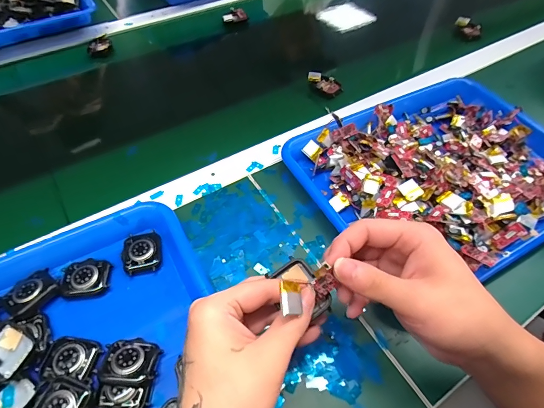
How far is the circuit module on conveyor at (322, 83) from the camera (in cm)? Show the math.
Endpoints: (307, 74), (342, 91)
Actual size ≈ 6.0 cm
Size in the image = sqrt((342 - 307)^2 + (91 - 74)^2) = 39 px
Focal length ≈ 340 px
Distance = focal length * actual size / size in the image = 340 * 6.0 / 39 = 52.3 cm
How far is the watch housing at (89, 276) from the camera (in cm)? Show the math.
Endpoints: (60, 281), (109, 281)
Actual size ≈ 4.7 cm
Size in the image = 109 - 60 = 49 px
Distance = focal length * actual size / size in the image = 340 * 4.7 / 49 = 32.6 cm
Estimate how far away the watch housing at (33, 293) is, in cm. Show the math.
Endpoints: (8, 313), (52, 276)
Actual size ≈ 5.3 cm
Size in the image = sqrt((52 - 8)^2 + (313 - 276)^2) = 57 px
Distance = focal length * actual size / size in the image = 340 * 5.3 / 57 = 31.6 cm
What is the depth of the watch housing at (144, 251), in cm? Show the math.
Endpoints: (142, 233), (142, 273)
Actual size ≈ 4.0 cm
Size in the image = 273 - 233 = 40 px
Distance = focal length * actual size / size in the image = 340 * 4.0 / 40 = 34.0 cm
